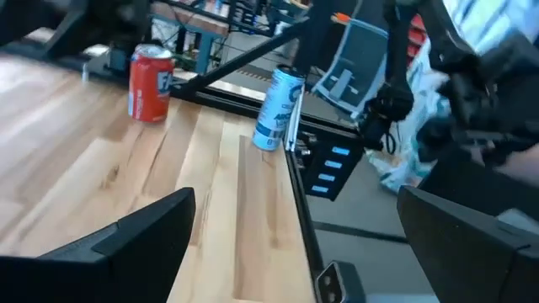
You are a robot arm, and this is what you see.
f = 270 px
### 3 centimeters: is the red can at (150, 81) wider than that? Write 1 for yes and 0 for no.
1

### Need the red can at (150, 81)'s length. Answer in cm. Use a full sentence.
Along its longest axis, the red can at (150, 81) measures 13.0 centimeters.

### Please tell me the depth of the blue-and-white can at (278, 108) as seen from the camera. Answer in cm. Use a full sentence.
From the lens, the blue-and-white can at (278, 108) is about 49.3 centimeters away.

